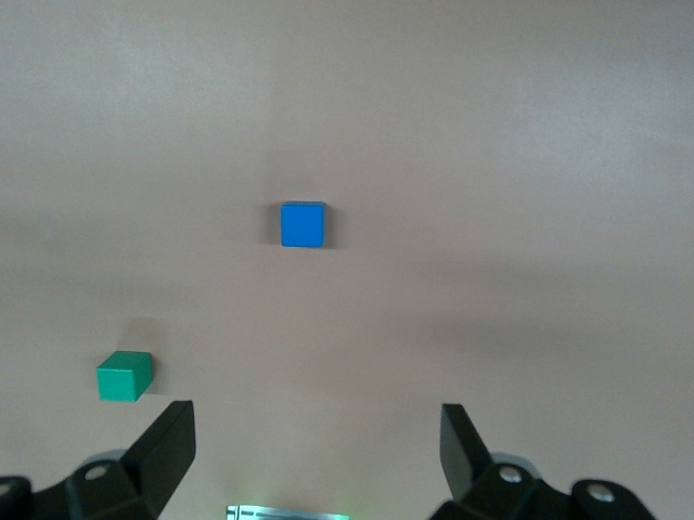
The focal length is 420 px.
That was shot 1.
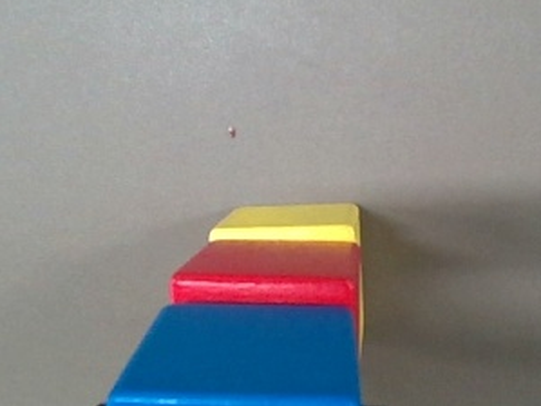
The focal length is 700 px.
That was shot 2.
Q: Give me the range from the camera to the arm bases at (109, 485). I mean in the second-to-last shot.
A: 4.0 in.
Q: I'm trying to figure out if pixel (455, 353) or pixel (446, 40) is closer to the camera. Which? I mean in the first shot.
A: Closer: pixel (446, 40)
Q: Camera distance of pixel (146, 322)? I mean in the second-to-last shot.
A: Estimated at 22.8 in.
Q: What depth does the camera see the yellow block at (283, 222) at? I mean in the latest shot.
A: Roughly 9.5 in.
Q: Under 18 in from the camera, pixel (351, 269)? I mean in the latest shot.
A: yep
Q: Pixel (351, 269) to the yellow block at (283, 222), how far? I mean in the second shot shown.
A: Around 2.3 in, point to point.
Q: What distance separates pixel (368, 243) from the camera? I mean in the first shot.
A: The camera is 21.8 in from pixel (368, 243).
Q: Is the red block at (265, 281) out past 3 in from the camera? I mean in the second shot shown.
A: yep
